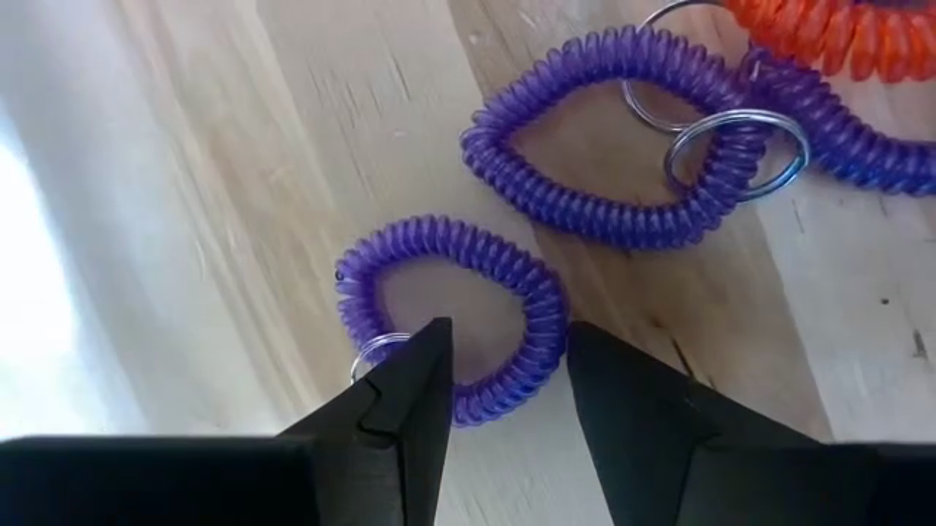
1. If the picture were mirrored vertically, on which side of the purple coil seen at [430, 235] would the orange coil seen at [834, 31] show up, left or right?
Right.
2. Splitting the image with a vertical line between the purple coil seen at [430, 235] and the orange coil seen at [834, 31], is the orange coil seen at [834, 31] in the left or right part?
Right.
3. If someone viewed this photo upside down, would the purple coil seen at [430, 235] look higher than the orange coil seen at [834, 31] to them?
Yes.
